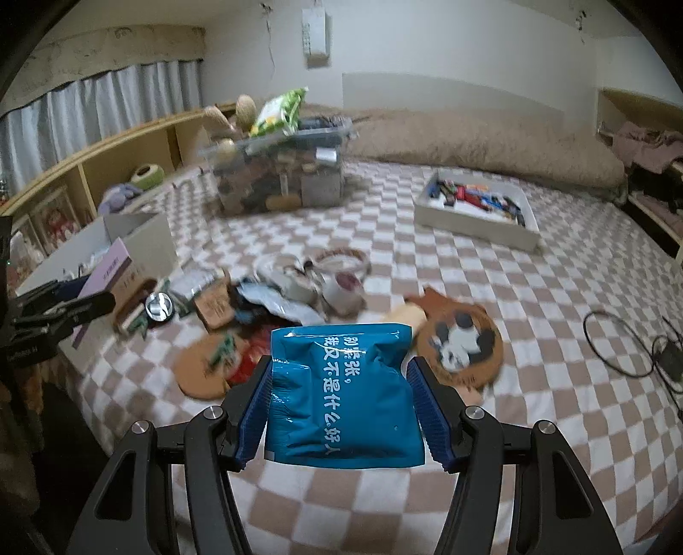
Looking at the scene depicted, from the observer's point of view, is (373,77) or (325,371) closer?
(325,371)

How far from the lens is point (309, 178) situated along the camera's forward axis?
57.9 centimetres

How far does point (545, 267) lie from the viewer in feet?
1.264

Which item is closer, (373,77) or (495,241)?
(495,241)

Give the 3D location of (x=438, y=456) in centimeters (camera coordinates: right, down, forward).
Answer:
(3.1, 5.3, 7.0)

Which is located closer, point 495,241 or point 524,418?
point 524,418

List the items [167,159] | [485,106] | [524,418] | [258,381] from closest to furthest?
[258,381] → [524,418] → [485,106] → [167,159]

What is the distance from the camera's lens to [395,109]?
3.161 ft

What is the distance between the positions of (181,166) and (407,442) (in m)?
1.542

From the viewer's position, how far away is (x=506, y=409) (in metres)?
0.206

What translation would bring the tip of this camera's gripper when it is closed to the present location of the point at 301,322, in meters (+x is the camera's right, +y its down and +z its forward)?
(-0.047, -0.005, 0.151)

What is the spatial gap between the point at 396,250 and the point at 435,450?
398mm

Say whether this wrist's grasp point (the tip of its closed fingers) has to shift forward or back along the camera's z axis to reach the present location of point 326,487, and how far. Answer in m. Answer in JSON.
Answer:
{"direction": "forward", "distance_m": 0.038}

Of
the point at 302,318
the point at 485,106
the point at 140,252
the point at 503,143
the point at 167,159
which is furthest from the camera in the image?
the point at 167,159

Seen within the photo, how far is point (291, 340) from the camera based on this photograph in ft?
0.365

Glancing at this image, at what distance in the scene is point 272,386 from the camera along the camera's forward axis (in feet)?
0.342

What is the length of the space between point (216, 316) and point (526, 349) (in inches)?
15.51

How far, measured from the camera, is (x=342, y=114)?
3.216ft

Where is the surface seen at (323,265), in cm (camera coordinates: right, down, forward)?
(-3.3, -4.3, 41.1)

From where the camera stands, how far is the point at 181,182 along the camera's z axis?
85.1 cm

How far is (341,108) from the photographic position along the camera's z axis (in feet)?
3.546

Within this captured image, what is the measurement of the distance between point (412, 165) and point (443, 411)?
100.9 cm

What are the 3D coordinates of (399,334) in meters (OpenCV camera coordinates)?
(0.025, 0.018, 0.115)

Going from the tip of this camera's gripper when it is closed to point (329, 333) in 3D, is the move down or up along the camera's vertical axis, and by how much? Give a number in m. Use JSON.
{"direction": "up", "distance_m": 0.020}

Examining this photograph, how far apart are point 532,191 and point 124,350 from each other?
1158 mm

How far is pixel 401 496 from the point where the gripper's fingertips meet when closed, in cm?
13.2

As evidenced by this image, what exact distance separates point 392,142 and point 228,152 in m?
0.647
